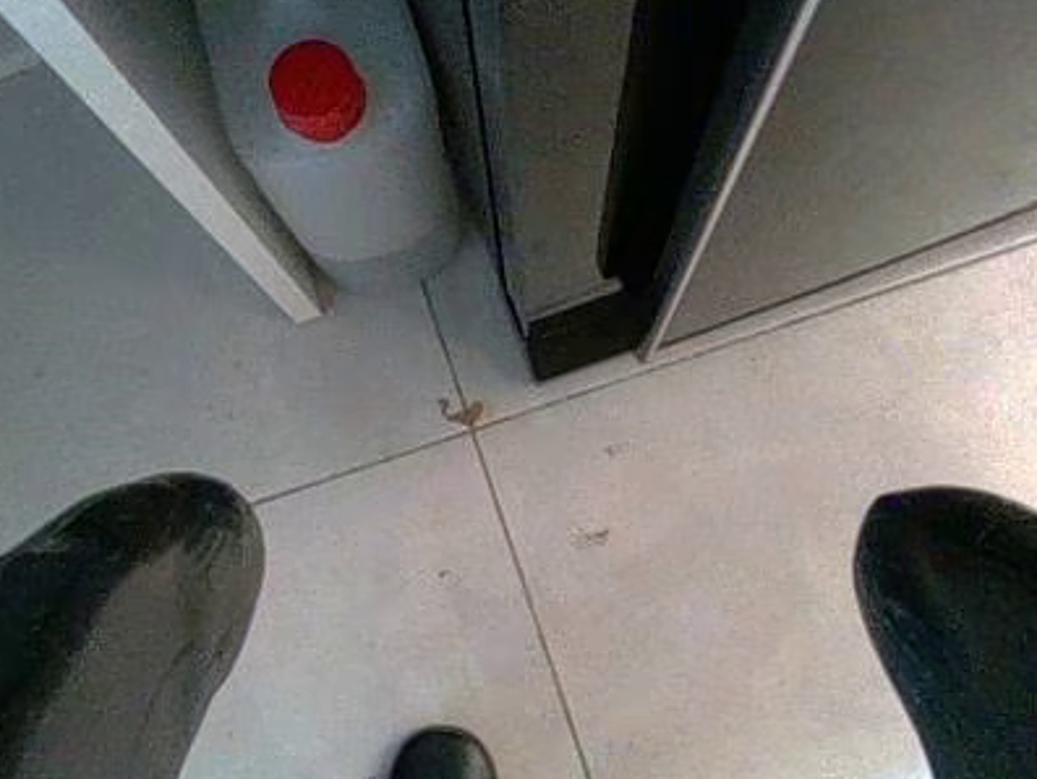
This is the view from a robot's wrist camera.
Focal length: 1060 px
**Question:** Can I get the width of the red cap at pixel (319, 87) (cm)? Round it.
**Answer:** It's about 4 cm across.

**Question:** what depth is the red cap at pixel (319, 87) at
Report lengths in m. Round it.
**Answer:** Roughly 0.49 m from the viewpoint.

